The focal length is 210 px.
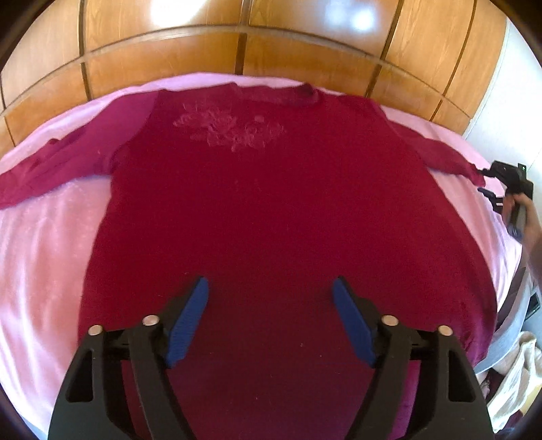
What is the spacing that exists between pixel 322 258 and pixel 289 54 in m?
0.493

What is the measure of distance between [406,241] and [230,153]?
0.189 m

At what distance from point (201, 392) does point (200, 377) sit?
0.010m

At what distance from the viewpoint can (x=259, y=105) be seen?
0.245 meters

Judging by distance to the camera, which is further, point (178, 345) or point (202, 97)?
point (202, 97)

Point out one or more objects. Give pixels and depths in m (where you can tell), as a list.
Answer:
- pink bedsheet (43, 256)
- dark red long-sleeved shirt (264, 203): 0.166 m
- glossy wooden wardrobe (237, 44)
- white wall (507, 111)

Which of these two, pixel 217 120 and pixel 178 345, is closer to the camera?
pixel 178 345

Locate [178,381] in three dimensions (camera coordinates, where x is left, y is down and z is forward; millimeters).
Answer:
(56, 97, 88)

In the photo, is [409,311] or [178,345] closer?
[178,345]

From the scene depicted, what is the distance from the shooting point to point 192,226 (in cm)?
14.7

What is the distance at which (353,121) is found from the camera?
25.3 cm

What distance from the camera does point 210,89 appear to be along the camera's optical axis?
0.254 metres

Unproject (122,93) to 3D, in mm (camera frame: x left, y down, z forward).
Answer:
(315, -274, 292)

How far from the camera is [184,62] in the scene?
33.9 centimetres

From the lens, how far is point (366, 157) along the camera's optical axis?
217mm

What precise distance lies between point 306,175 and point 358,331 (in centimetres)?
14.6

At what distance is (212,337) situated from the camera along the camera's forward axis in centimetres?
10.8

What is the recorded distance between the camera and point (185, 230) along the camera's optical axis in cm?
14.5
